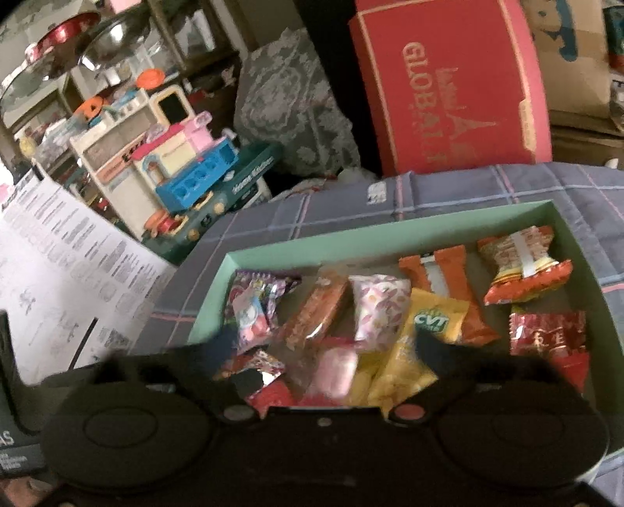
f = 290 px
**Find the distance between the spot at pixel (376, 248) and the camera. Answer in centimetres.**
29.7 cm

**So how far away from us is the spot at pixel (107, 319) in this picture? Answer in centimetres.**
44.2 cm

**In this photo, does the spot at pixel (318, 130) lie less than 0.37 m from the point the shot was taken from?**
no

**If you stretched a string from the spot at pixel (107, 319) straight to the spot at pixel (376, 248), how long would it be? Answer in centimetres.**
51.9 cm

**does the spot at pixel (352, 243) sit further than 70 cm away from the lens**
no

